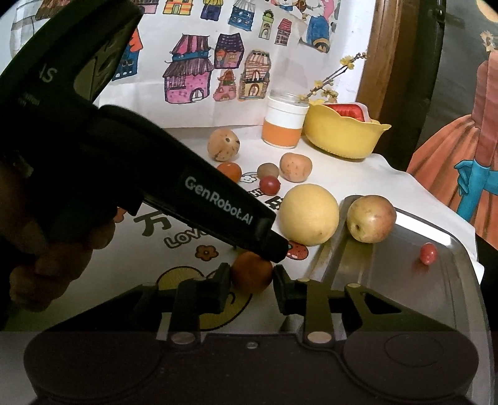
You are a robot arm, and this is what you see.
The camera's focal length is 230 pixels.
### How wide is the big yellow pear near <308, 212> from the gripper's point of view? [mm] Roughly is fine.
About 55 mm, judging by the image.

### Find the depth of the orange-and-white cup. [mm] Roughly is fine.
Depth: 401 mm.

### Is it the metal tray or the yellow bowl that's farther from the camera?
The yellow bowl is more distant.

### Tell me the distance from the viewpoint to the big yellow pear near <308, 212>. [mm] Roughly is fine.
194 mm or so.

